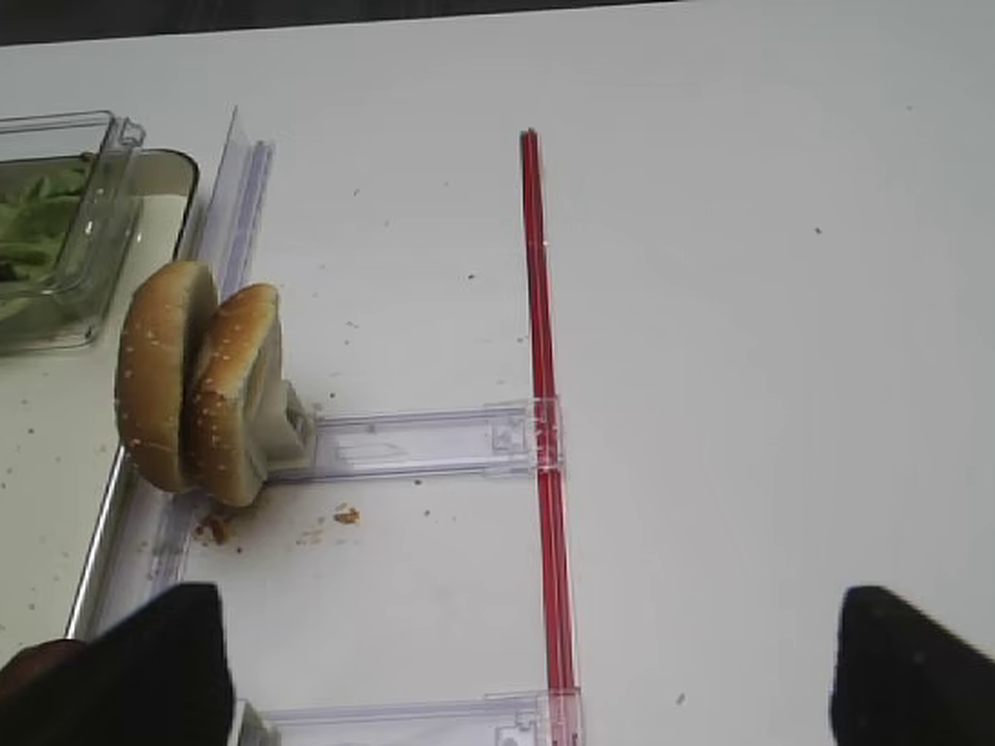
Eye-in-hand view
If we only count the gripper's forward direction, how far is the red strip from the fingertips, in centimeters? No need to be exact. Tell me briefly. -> Roughly 20 centimeters ahead of the tips.
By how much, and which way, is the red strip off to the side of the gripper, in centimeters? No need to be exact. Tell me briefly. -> 1 centimeter to the right.
